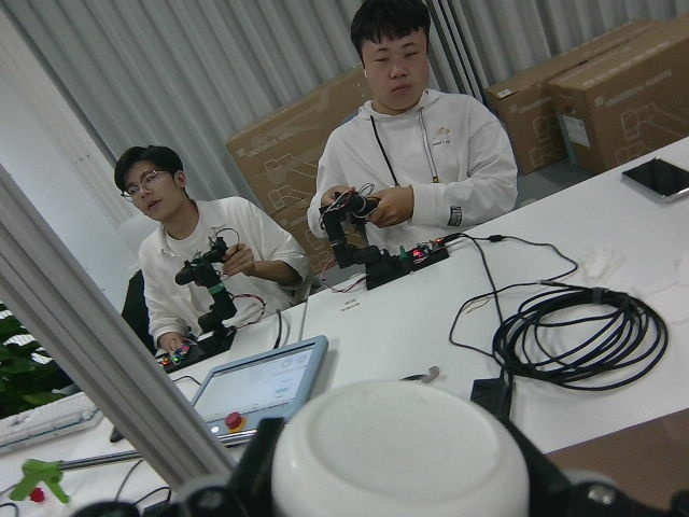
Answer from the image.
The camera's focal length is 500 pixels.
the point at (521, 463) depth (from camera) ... 117 millimetres
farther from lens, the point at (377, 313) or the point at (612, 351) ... The point at (377, 313)
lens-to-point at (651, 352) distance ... 644 millimetres
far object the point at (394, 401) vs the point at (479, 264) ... The point at (479, 264)
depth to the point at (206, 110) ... 3176 millimetres
